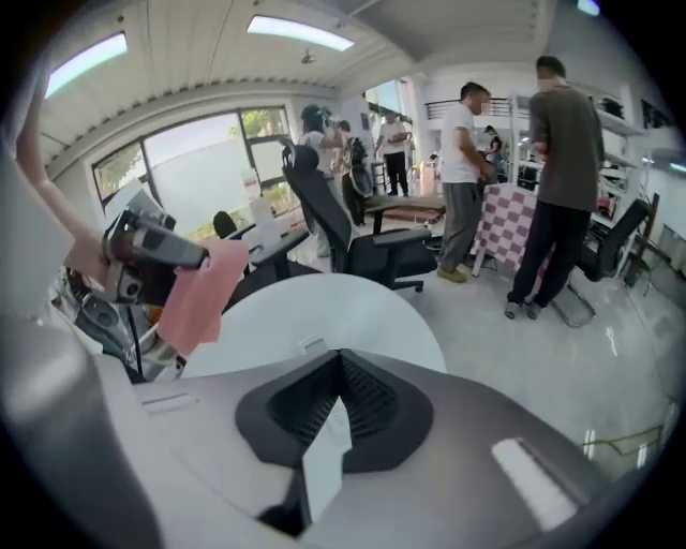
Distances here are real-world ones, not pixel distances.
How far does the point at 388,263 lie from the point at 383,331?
1.597 ft

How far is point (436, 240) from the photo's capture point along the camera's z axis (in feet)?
5.83

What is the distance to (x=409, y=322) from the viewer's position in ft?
0.90

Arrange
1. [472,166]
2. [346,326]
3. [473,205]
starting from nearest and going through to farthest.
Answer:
[346,326], [472,166], [473,205]

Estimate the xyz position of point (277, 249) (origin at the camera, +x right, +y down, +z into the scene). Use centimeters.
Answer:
(-23.1, -7.2, 54.9)

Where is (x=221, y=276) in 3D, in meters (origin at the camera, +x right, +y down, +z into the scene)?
(-0.126, 0.007, 0.146)

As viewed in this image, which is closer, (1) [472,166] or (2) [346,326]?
(2) [346,326]

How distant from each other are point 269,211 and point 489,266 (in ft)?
9.75

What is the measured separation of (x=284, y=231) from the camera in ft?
9.54

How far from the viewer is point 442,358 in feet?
0.67

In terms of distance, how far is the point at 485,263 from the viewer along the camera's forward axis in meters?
1.33

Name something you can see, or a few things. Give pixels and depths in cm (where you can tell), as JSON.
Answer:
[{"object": "checked table", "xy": [512, 221]}, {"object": "remote", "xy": [323, 462]}, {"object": "person", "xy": [467, 182], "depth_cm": 92.5}]

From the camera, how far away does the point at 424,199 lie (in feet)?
9.51

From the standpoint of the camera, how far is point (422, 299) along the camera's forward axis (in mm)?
1167

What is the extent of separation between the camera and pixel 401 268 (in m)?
0.75

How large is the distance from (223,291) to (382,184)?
4.82 meters

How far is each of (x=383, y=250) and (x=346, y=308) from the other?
687 mm

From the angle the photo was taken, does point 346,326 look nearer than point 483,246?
Yes
